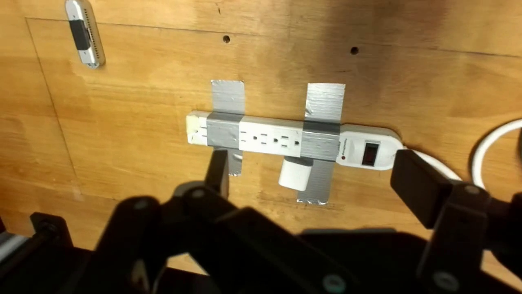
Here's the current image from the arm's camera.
Would you mind estimating how wide the charging adaptor is? I need it in m. Return JSON.
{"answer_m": 0.040}

Quick one: depth of the dark rocker switch? I need it in m. Return JSON.
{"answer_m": 0.374}

Looking at this photo, what's the depth of the white power strip? I need it in m. Return JSON.
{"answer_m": 0.401}

